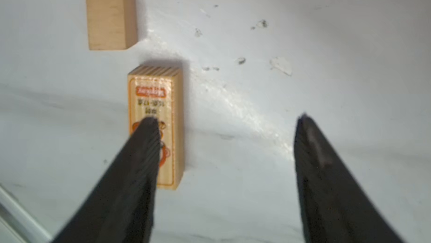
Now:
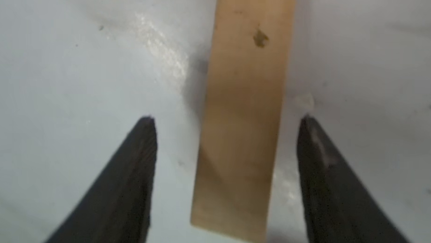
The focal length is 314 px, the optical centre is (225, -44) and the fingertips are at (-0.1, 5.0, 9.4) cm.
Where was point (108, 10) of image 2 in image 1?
out of view
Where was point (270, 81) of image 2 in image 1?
out of view
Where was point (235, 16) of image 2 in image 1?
out of view
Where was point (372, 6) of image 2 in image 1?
out of view
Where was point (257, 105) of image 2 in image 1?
out of view
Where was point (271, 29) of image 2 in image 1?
out of view
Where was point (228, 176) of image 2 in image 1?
[102, 17]
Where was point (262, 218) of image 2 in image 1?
[123, 35]
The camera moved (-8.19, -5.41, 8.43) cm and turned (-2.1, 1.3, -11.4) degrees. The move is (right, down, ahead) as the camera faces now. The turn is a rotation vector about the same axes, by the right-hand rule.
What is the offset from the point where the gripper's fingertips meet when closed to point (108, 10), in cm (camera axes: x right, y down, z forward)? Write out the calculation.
Match in image 1: out of view, so can't triangulate
Estimated depth ~ 12.2 cm
Right of the camera = (x - centre x) * depth / focal length = (108 - 225) * 12.2 / 314 = -4.5 cm
Down from the camera = (y - centre y) * depth / focal length = (10 - (-44)) * 12.2 / 314 = 2.1 cm
From the fingertips = (right, down, depth) - fingertips = (-4.5, 2.1, 12.2) - (-0.1, 5.0, 9.4) = (-4.4, -2.9, 2.8) cm
Would the fingertips close on that exact spot? no
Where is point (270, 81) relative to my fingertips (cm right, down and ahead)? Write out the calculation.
Match in image 1: out of view, so can't triangulate
Estimated depth ~ 9.8 cm
Right of the camera ~ 1.4 cm
Down from the camera ~ 3.6 cm
From the fingertips = (right, down, depth) - fingertips = (1.4, 3.6, 9.8) - (-0.1, 5.0, 9.4) = (1.5, -1.4, 0.4) cm
Would the fingertips close on that exact spot? maybe
